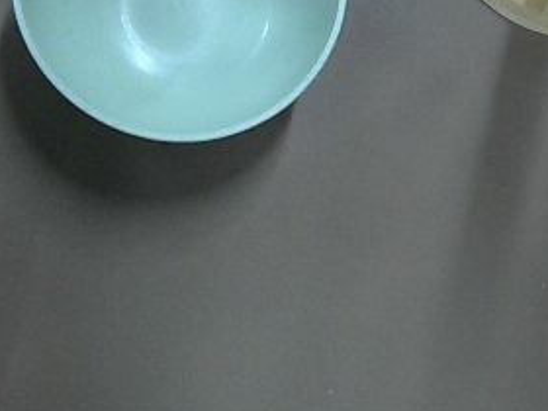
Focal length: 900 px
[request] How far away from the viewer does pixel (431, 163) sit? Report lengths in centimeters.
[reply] 42.2 centimeters
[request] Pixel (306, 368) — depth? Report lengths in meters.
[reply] 0.412 meters
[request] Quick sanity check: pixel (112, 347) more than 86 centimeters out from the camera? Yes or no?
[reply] no
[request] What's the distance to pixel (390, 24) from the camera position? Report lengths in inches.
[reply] 16.6 inches
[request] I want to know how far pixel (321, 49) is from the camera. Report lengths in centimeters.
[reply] 36.1 centimeters
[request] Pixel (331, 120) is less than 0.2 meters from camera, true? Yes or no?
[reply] no
